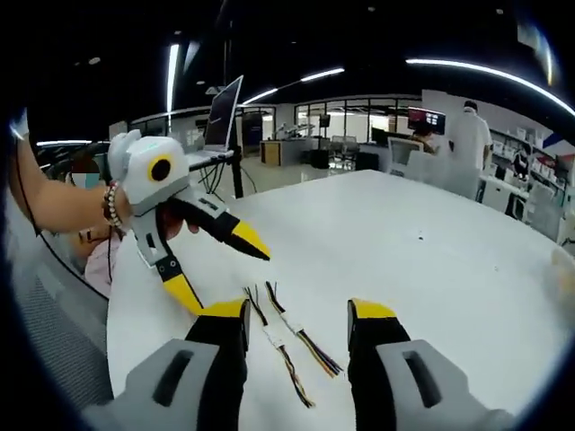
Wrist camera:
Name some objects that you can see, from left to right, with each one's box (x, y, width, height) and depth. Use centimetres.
black computer monitor: [205, 76, 38, 73], 57.6 cm
wire cable with connector: [265, 281, 78, 96], 14.7 cm
black computer monitor: [319, 114, 12, 14], 426.8 cm
black computer monitor: [371, 127, 17, 18], 402.4 cm
white office chair: [386, 137, 37, 40], 172.3 cm
white office chair: [404, 151, 44, 38], 85.9 cm
black computer monitor: [408, 107, 38, 28], 206.8 cm

